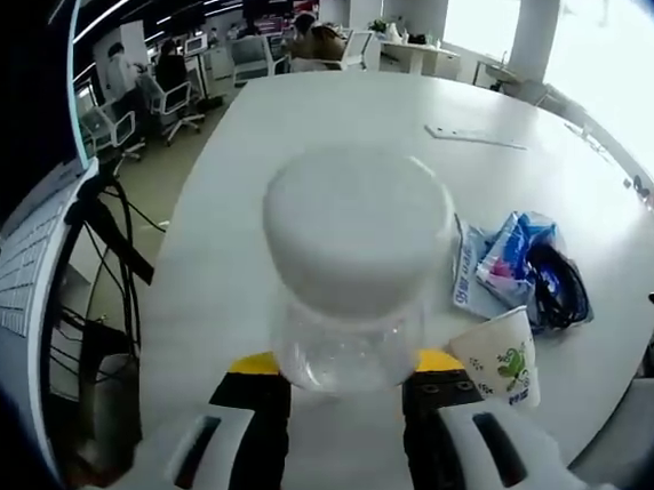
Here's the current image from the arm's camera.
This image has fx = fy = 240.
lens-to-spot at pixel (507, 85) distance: 175.7 cm
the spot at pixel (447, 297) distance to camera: 20.4 cm
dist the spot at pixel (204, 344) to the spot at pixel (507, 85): 336.1 cm
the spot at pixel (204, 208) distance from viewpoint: 29.1 cm
